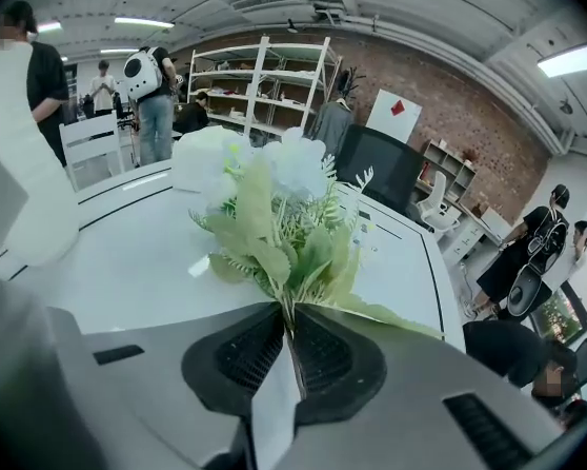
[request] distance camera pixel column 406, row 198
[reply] 780 mm
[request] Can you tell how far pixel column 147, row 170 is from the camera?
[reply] 218 mm
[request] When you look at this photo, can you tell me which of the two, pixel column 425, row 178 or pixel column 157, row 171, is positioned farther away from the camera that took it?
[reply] Pixel column 425, row 178
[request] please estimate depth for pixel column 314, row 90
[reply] 1540 mm
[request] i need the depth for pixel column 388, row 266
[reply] 198 mm
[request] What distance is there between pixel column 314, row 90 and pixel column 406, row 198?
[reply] 1812 mm
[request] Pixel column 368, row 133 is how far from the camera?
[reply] 768 mm
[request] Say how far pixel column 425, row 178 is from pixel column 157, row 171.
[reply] 2850 mm
